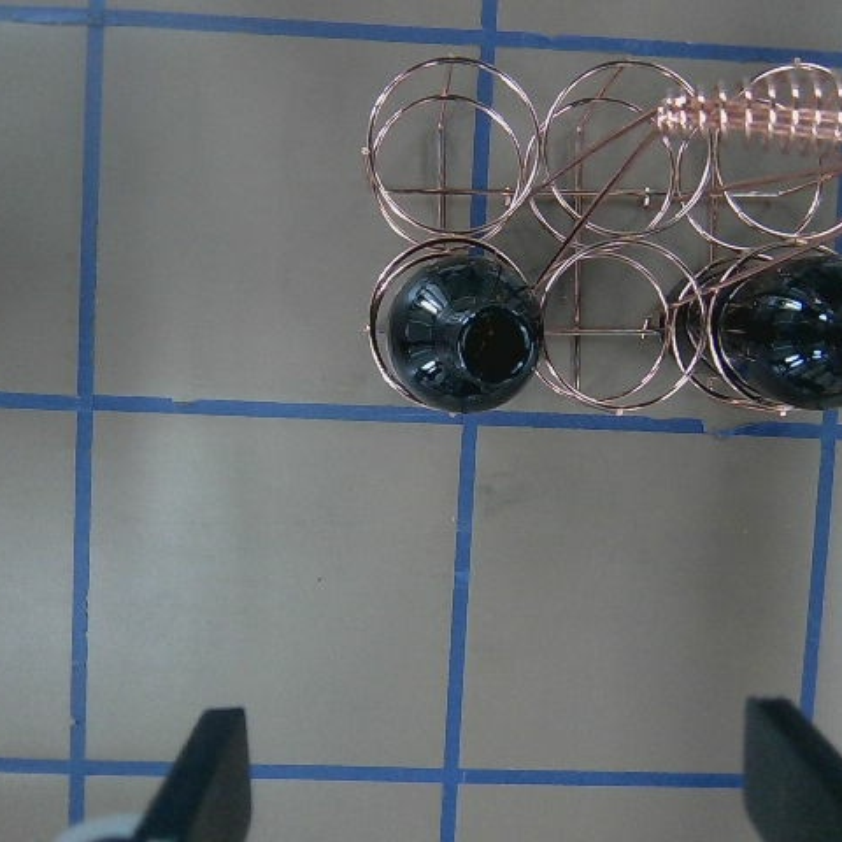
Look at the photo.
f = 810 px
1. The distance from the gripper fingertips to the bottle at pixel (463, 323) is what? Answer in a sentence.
The bottle at pixel (463, 323) sits 14.0 cm from the gripper's fingertips.
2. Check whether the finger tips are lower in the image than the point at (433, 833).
No.
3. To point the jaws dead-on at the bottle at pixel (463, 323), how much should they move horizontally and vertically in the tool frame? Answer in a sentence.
The alignment correction needed for the bottle at pixel (463, 323) in gripper coordinates is 0.1 cm left and 8.1 cm up.
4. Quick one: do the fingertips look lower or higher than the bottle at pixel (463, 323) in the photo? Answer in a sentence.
In the photo, the fingertips appear lower than the bottle at pixel (463, 323).
